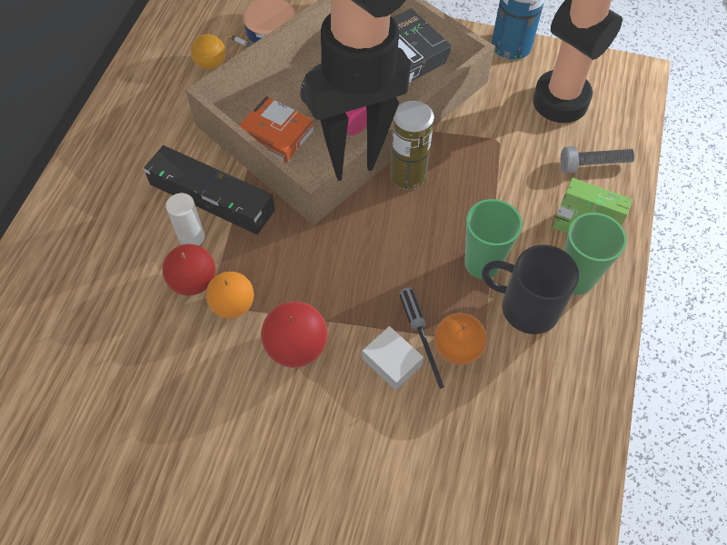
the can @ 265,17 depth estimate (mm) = 1201
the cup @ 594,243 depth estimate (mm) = 970
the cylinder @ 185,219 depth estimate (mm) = 966
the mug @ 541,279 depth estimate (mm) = 983
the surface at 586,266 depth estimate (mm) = 916
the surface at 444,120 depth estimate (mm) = 1141
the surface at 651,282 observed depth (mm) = 1742
